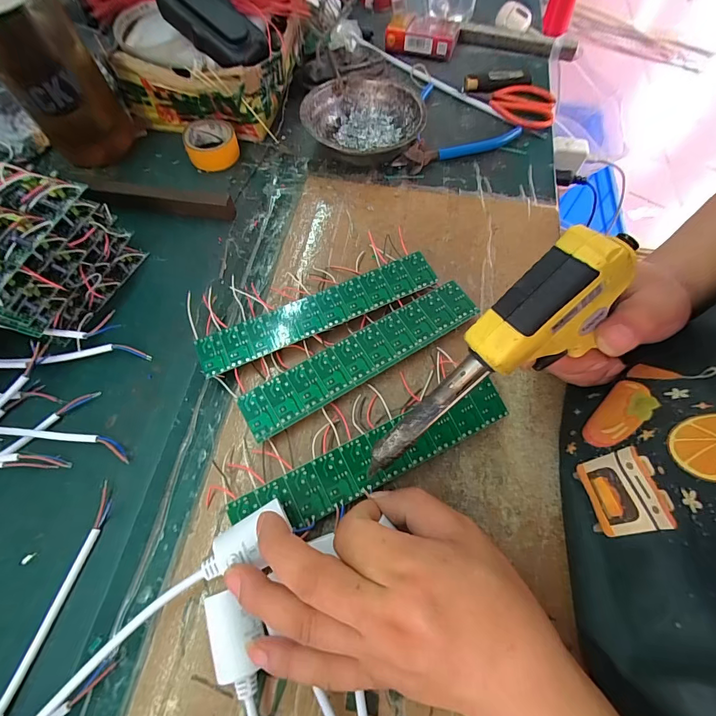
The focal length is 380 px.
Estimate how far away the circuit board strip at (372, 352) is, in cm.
30.0
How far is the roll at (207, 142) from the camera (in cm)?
40.3
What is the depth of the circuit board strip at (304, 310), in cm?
31.5
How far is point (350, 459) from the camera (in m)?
0.26
